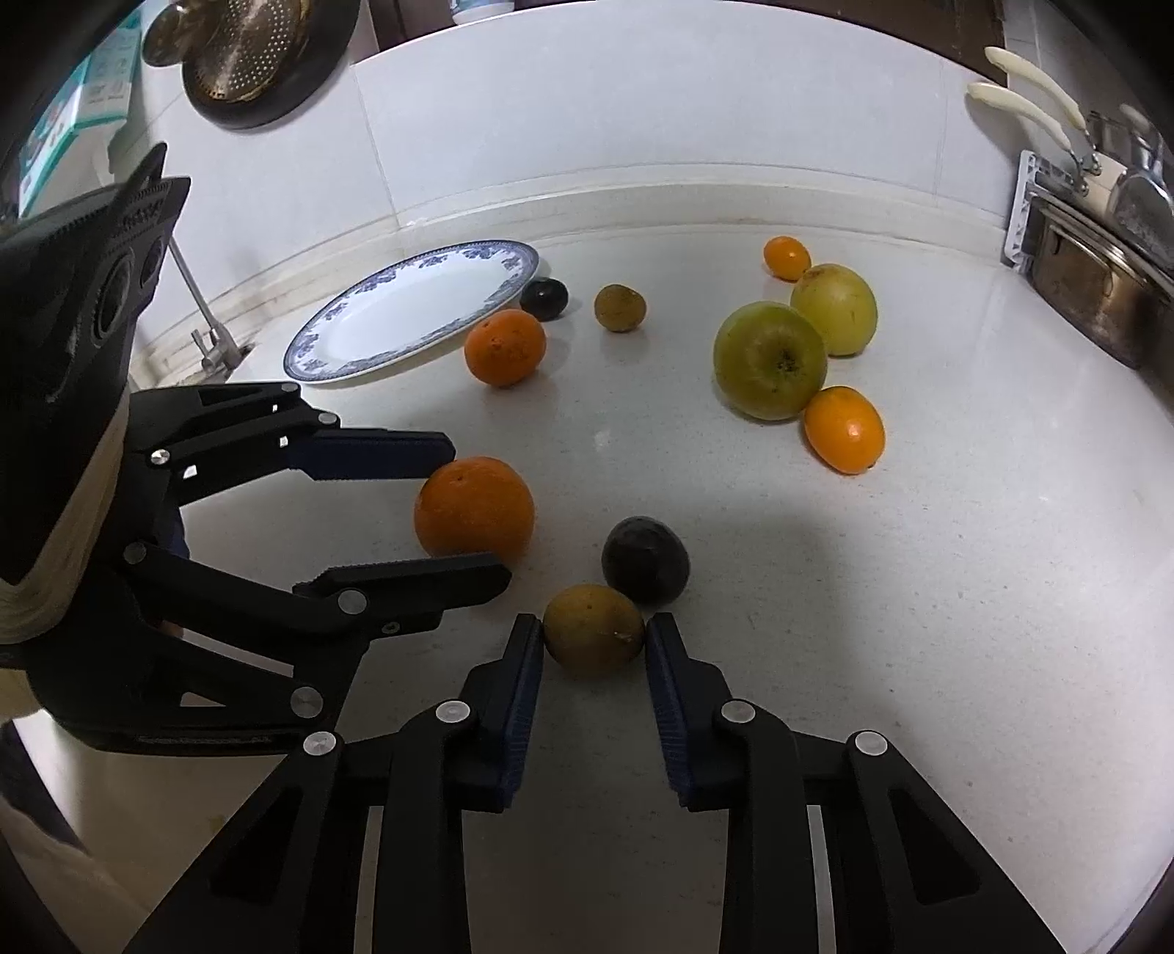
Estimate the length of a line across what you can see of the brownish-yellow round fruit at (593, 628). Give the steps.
Actual size ≈ 2.5 cm
Opposite edges: (588, 584), (599, 676)
Size in the image = √((599 - 588)² + (676 - 584)²) = 93 px
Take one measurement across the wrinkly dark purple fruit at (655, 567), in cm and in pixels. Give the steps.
Actual size ≈ 2.8 cm
Opposite edges: (608, 536), (685, 587)
Size in the image = √((685 - 608)² + (587 - 536)²) = 92 px
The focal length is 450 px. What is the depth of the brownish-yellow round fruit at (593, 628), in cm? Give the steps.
Depth = focal length · actual size / size in the image = 450 · 2.5 / 93 = 12.1 cm
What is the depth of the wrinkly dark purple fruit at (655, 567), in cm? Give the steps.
Depth = focal length · actual size / size in the image = 450 · 2.8 / 92 = 13.7 cm
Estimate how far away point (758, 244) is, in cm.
32.9
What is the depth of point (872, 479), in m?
0.161
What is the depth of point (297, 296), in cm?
40.6
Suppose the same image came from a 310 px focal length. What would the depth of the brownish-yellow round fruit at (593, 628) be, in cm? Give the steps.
Depth = focal length · actual size / size in the image = 310 · 2.5 / 93 = 8.3 cm
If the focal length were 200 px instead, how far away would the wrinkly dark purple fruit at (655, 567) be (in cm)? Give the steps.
Depth = focal length · actual size / size in the image = 200 · 2.8 / 92 = 6.1 cm
